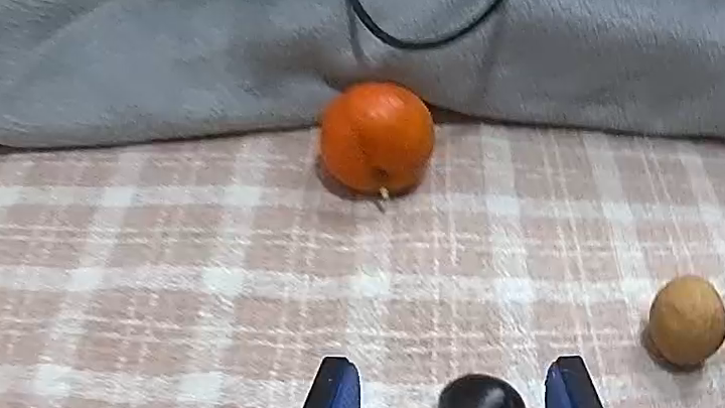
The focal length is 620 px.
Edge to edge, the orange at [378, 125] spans 3.9 cm.
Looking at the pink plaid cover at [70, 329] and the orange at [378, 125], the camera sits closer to the pink plaid cover.
